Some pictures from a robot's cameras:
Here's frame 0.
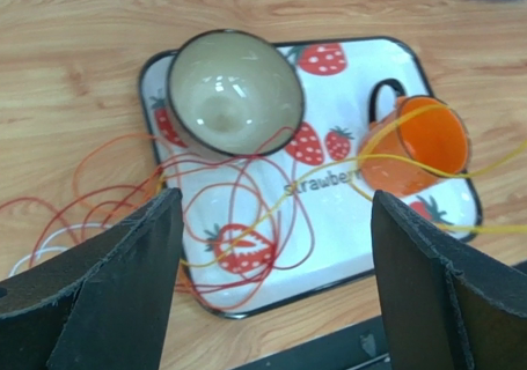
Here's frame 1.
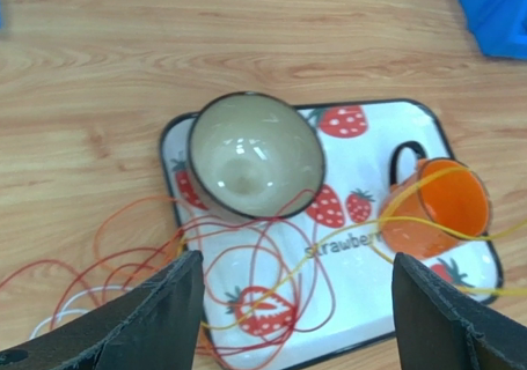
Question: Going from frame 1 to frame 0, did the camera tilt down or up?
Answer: Down

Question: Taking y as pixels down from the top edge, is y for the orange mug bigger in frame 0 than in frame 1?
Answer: No

